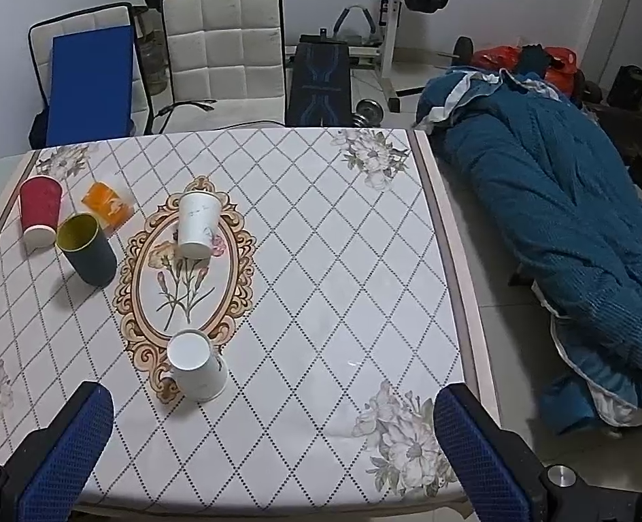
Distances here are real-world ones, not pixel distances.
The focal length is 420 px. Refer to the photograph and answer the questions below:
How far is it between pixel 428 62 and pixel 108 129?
2096 mm

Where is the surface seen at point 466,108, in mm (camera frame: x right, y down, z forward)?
(630, -642, 1631)

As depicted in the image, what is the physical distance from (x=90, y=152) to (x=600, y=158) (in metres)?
1.728

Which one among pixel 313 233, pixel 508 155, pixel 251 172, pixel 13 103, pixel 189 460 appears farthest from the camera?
pixel 508 155

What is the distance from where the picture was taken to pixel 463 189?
1.752m

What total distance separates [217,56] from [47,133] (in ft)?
2.035

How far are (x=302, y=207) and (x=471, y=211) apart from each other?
3.953 feet

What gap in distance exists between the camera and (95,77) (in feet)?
3.611

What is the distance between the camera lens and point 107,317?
0.554 metres

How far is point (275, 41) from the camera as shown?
124.1 centimetres

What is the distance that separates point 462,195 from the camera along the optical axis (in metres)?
1.739

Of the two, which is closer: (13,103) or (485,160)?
(13,103)

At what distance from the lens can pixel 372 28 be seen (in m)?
2.168

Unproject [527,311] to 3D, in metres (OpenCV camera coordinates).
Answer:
(0.785, 0.183, 1.444)

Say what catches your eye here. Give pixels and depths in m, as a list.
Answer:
- white mug [197,365]: 0.442 m

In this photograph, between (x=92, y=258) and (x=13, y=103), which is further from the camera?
(x=13, y=103)

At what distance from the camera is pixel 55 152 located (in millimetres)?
763

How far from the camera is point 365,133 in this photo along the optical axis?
829mm
